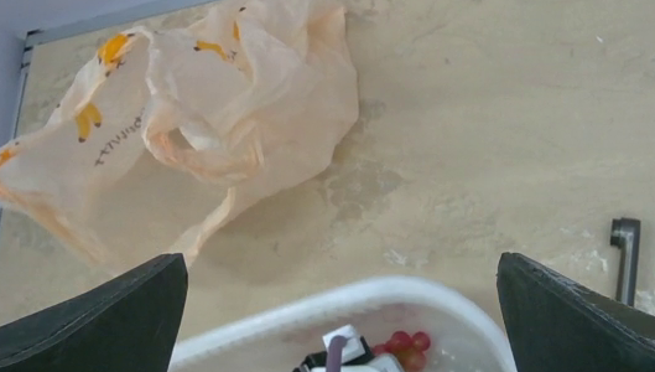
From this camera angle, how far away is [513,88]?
52.1 cm

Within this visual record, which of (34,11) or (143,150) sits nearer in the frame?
(143,150)

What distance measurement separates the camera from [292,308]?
40.6 cm

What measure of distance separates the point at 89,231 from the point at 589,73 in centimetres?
49.3

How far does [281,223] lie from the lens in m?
0.601

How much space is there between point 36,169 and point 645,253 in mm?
524

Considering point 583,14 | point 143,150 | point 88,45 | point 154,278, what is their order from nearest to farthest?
point 154,278, point 583,14, point 143,150, point 88,45

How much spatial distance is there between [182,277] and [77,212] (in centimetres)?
41.5

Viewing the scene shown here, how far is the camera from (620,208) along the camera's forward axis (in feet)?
1.499

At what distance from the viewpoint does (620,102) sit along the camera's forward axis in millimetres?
475

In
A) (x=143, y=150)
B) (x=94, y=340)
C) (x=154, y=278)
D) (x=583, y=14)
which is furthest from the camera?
(x=143, y=150)

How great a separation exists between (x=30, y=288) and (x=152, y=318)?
28.86 inches

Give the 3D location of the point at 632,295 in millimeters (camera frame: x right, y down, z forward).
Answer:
(246, 88, 424)

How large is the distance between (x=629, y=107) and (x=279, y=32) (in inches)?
13.21

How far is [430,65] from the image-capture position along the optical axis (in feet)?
1.855

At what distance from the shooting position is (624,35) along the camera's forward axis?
48.6 cm

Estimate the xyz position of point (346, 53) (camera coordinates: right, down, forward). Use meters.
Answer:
(0.022, -0.150, 0.608)

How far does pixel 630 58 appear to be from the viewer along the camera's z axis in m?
0.480

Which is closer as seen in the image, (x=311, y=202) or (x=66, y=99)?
(x=66, y=99)

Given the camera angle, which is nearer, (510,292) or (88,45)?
(510,292)

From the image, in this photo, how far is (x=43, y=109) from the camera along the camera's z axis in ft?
2.711

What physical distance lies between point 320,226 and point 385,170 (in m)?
0.093

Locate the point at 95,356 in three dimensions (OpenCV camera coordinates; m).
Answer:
(-0.041, 0.030, 0.097)
